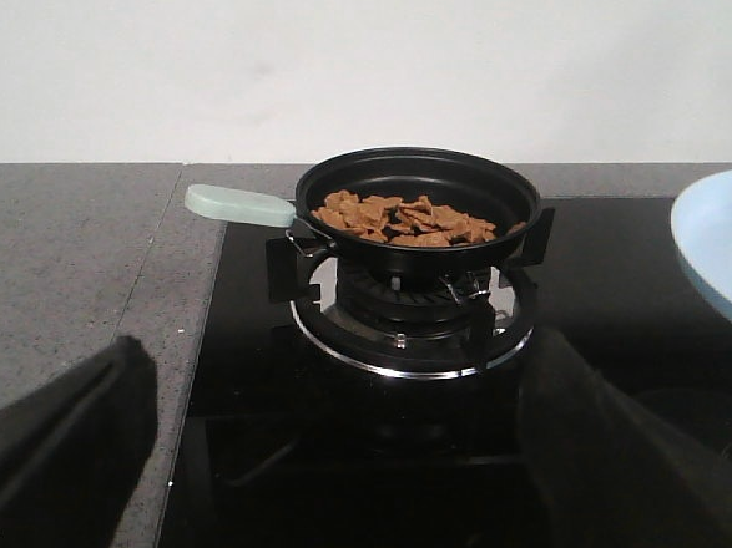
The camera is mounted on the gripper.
quick q: the spot at pixel x=287, y=132 farther from cam than the spot at pixel x=57, y=217?
A) Yes
B) No
A)
the spot at pixel x=530, y=96 vs the spot at pixel x=710, y=465, which is further away
A) the spot at pixel x=530, y=96
B) the spot at pixel x=710, y=465
A)
Tell me how far into the scene the spot at pixel x=216, y=26 sits, measured from the camera.
A) 28.1cm
B) 58.7cm
B)
what is distance of the spot at pixel x=289, y=487 to the camera
A) 31.7cm
B) 17.2cm
A)
How far apart, point to point, are the spot at pixel x=216, y=26 and the spot at pixel x=81, y=437?
A) 35.5cm
B) 95.0cm
C) 58.1cm
C)
Not the pixel distance, the real one: how far is the spot at pixel x=530, y=96 from the spot at pixel x=710, y=465?
A) 39.6cm
B) 64.1cm
B)
Camera distance of the spot at pixel x=81, y=437?
A) 11.9cm
B) 8.0cm
B)
Give the 3D distance separating the spot at pixel x=289, y=487 and the spot at pixel x=57, y=217.
A) 37.2cm
B) 19.1cm
A)
